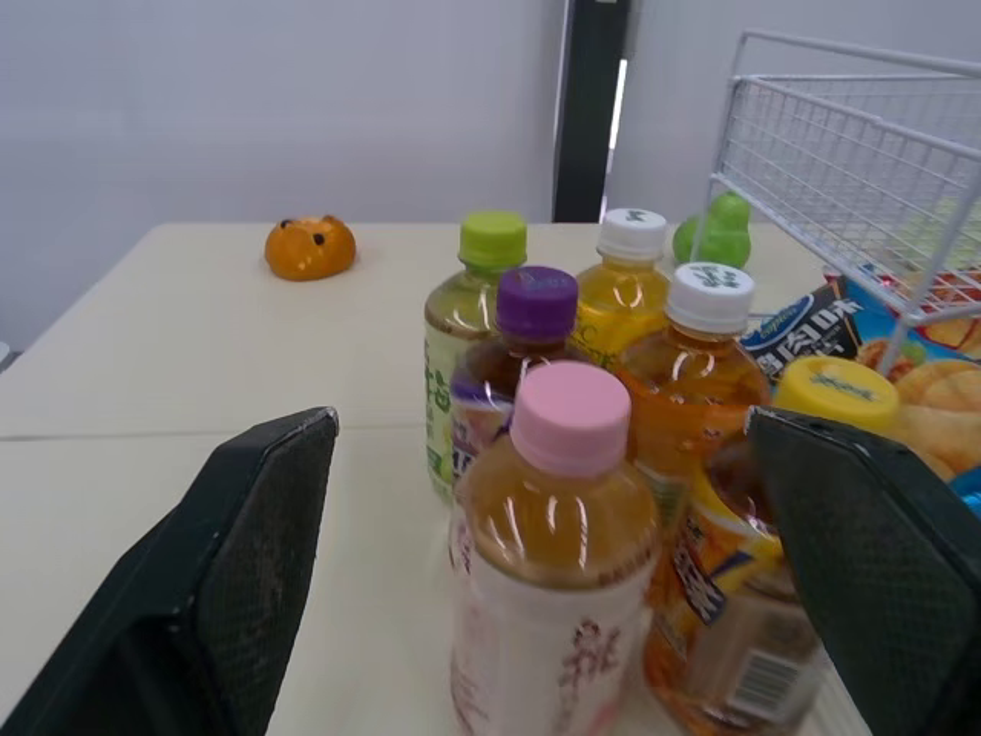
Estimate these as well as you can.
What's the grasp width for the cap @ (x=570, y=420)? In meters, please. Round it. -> 0.03
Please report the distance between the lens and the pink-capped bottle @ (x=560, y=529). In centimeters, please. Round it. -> 16
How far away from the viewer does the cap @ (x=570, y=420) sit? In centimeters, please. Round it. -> 15
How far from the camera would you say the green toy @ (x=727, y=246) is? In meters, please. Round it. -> 0.57
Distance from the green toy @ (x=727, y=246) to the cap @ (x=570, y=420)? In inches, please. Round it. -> 19
